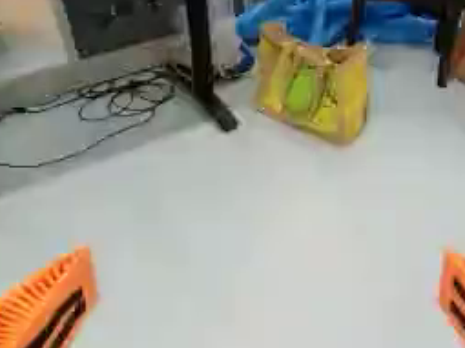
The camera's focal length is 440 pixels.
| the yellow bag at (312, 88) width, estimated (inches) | 11.8 |
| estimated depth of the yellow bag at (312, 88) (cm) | 162.5 |
